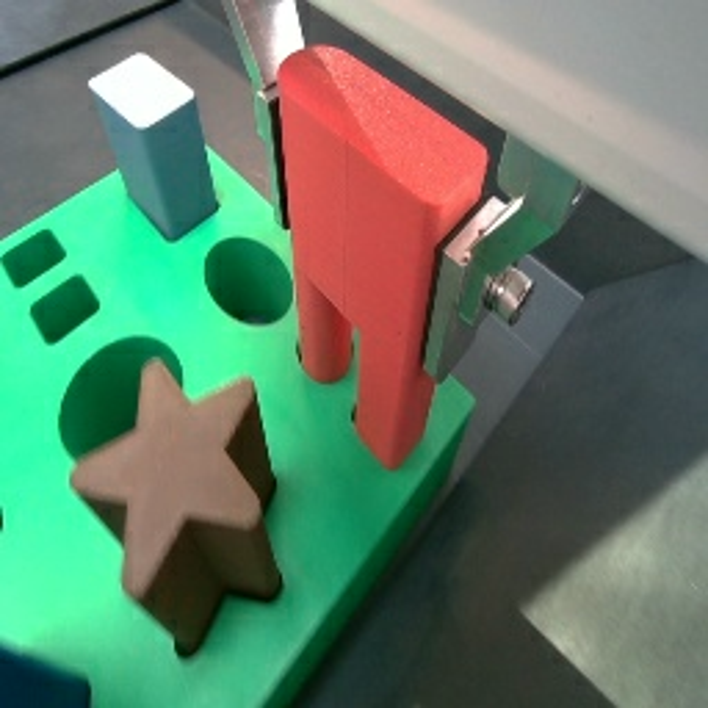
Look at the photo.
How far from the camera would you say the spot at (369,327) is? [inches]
6 inches, roughly.
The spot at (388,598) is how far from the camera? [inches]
7 inches from the camera.
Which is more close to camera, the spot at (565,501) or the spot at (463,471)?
Going with the spot at (565,501).
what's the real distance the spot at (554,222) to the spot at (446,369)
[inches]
2 inches
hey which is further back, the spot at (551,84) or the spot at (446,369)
The spot at (446,369) is more distant.
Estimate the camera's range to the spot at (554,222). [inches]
4 inches, roughly.
